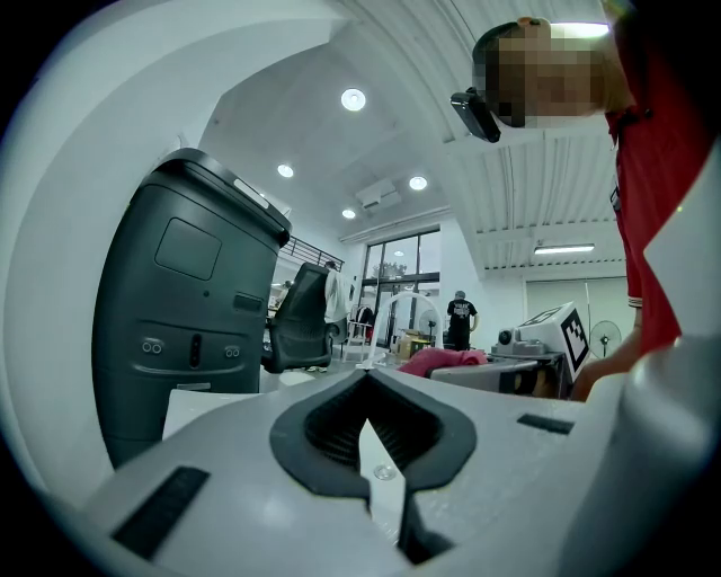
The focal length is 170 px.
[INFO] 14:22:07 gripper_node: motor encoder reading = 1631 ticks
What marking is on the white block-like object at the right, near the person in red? It has a black and white square pattern, like a printed tag.
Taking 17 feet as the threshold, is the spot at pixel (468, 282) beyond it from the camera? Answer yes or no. no
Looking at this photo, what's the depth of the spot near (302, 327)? The camera is 3.1 feet from the spot near (302, 327).
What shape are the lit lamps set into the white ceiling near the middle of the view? Round
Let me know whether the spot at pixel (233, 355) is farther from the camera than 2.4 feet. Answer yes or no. no
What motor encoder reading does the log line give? 1631 ticks
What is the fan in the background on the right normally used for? It is used to move air around and keep people cool.
